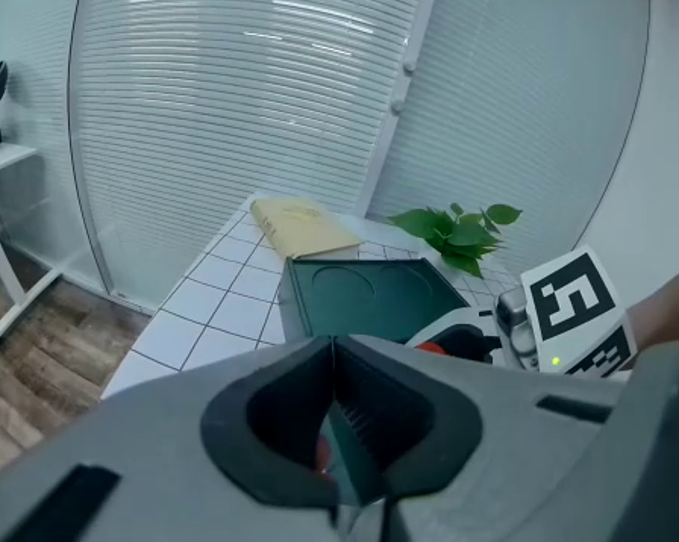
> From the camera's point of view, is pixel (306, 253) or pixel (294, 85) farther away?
Pixel (294, 85) is more distant.
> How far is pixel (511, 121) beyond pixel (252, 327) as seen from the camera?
22.5 centimetres behind.
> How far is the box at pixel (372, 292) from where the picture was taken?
About 30.7 centimetres from the camera.
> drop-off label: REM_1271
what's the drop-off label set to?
the drop-off label is REM_1271.
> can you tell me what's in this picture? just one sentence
a gripper camera looks over a white tiled table with a yellowish book, a dark green tray-like box and some green leaves, while another gripper with black and white markers reaches in from the right.
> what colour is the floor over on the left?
brown, wood-look
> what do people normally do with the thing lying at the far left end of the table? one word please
read
